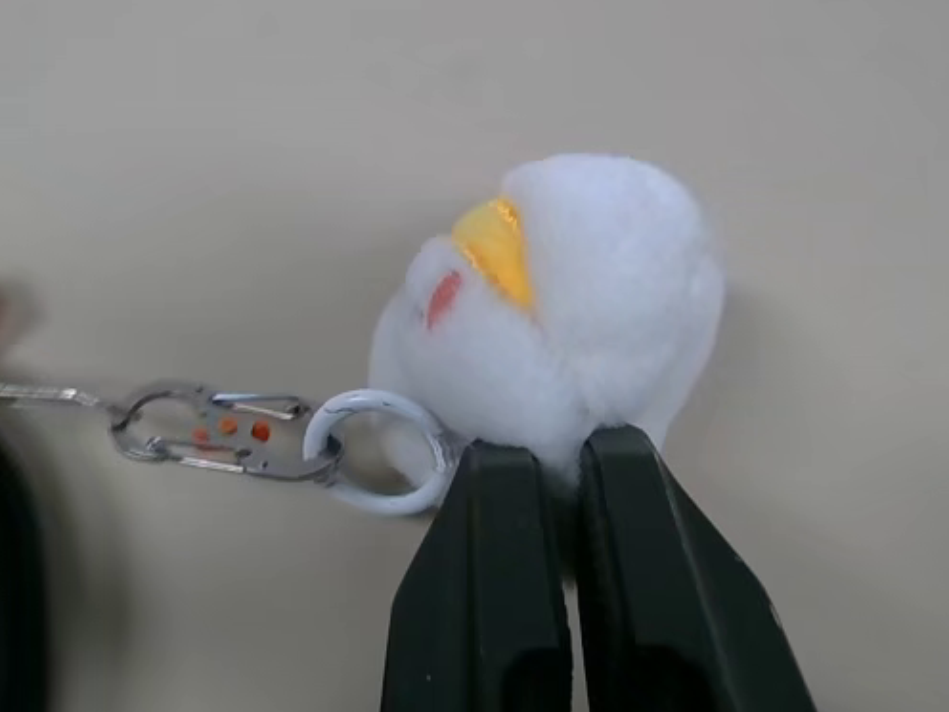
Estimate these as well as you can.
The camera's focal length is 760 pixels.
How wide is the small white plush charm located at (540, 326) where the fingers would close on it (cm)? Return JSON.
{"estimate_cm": 3.9}
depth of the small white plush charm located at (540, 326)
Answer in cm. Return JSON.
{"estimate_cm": 9.0}
